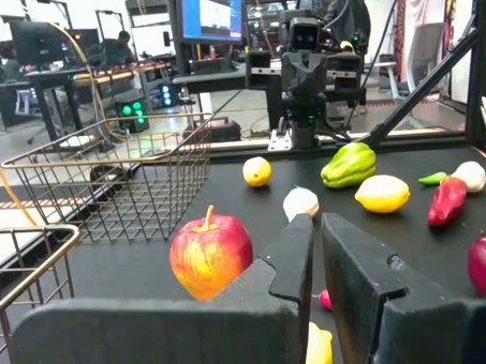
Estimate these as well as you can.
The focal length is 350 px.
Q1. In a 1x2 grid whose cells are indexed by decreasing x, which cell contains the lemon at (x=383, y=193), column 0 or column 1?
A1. Column 0

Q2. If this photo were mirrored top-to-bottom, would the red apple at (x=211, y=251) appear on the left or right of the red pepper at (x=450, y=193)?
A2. Left

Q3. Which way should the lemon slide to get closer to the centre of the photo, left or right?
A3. Left

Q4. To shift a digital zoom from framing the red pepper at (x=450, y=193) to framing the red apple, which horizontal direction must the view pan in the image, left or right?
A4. Left

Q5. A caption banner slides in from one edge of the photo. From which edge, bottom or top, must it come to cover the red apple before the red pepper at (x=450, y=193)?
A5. Bottom

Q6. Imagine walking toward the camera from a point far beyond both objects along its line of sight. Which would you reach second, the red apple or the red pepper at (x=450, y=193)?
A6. The red apple

